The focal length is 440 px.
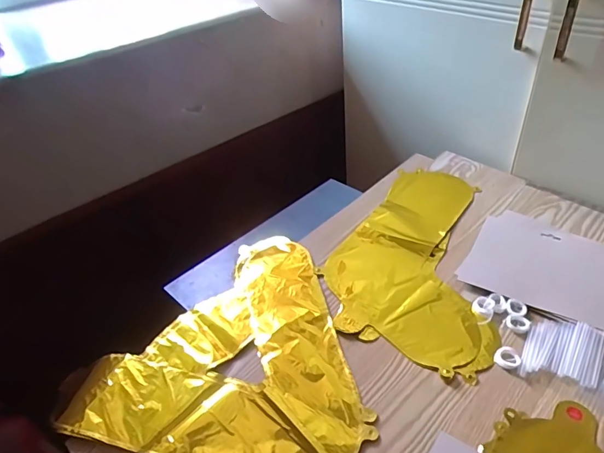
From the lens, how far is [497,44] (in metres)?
1.016

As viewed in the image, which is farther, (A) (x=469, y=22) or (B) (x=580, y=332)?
(A) (x=469, y=22)

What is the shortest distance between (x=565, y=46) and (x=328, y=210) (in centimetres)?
46.0

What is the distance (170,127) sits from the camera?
1005 mm

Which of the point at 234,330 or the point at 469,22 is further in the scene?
the point at 469,22

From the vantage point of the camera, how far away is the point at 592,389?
0.495m

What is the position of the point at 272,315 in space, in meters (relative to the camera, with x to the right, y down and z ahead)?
(-0.041, 0.124, 0.612)

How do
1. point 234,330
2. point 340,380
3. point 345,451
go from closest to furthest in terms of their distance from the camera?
point 345,451
point 340,380
point 234,330

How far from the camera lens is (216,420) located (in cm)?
50.1

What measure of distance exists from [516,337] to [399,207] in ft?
0.995

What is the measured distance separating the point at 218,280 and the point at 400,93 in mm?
717

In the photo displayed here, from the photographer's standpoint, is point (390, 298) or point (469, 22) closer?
point (390, 298)

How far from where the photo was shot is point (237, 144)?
1.163m

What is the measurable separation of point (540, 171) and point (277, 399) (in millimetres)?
605

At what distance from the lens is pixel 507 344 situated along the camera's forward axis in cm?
55.0

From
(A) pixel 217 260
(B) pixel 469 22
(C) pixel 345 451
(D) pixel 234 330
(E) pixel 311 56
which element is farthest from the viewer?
(E) pixel 311 56

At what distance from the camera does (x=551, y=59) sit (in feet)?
2.232

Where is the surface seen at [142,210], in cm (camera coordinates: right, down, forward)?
(-34.9, -3.5, 95.7)

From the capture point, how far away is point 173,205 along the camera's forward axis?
1039 millimetres

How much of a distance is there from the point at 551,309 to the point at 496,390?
5.89 inches

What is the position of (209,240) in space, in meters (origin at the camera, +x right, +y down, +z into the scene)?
(-0.248, 0.039, 1.177)

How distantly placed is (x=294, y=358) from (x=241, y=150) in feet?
2.427

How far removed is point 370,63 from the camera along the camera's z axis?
3.589 ft
